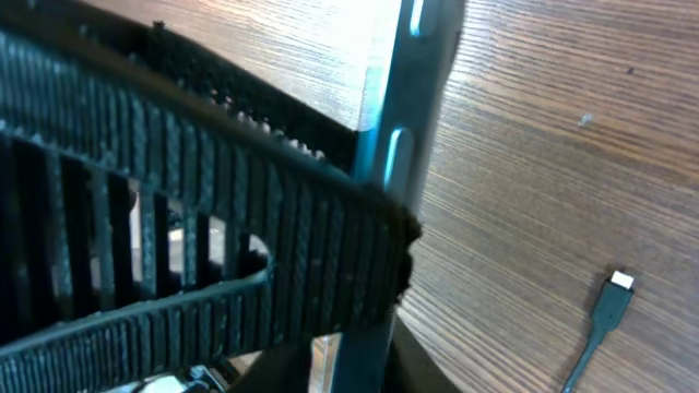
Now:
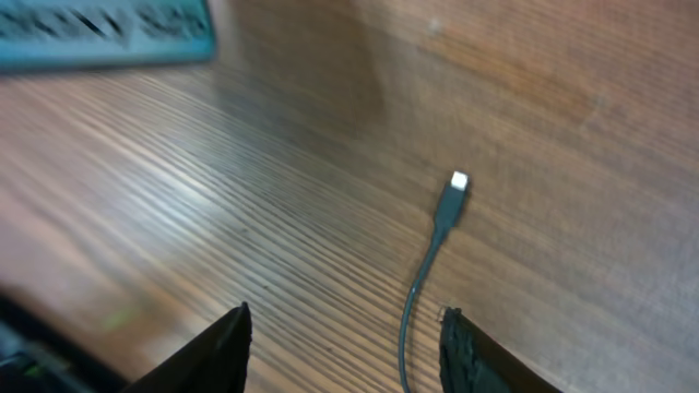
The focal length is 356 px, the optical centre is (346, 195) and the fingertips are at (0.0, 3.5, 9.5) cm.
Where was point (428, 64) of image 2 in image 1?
[578, 154]
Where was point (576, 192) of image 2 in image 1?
out of view
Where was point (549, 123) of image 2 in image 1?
out of view
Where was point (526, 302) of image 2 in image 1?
out of view
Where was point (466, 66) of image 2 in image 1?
[626, 155]
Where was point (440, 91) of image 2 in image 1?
[594, 180]
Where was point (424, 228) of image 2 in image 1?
[578, 322]
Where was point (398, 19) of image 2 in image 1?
[542, 111]
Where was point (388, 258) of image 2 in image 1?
[534, 348]
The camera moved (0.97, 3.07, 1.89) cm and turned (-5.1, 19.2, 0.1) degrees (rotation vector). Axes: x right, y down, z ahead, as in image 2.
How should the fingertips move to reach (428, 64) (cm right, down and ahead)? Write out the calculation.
In image 1: (578, 154)
Lens distortion: small
Without the rotation = (578, 154) rotated by (5.1, -19.2, -0.1) degrees = (436, 129)
Shift in y = 129 - 64 = 65 px
Pixels from centre = 129 - 195 = -66 px
Depth = (focal length · move down - pixels from centre · move ahead) / shift = (356 · 3.07 - (-66) · 1.89) / 65 = (1092.92 - (-124.74)) / 65 = 1217.66 / 65 = 18.7 cm
Right of the camera = (x - centre x) · depth / focal length = (428 - 346) · 18.7 / 356 = 4.3 cm
Down from the camera = (y - centre y) · depth / focal length = (64 - 195) · 18.7 / 356 = -6.9 cm
Offset = (right, down, depth) - fingertips = (4.3, -6.9, 18.7) - (0.0, 3.5, 9.5) = (4.3, -10.4, 9.2) cm
Would closing now pinch that exact spot? no
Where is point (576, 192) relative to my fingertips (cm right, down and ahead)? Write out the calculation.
In image 1: out of view, so can't triangulate
Estimated depth ≈ 17.8 cm
Right of the camera = (x - centre x) · depth / focal length = (576 - 346) · 17.8 / 356 = 11.5 cm
Down from the camera = (y - centre y) · depth / focal length = (192 - 195) · 17.8 / 356 = -0.2 cm
Offset = (right, down, depth) - fingertips = (11.5, -0.2, 17.8) - (0.0, 3.5, 9.5) = (11.5, -3.7, 8.3) cm
Would closing now pinch that exact spot? no
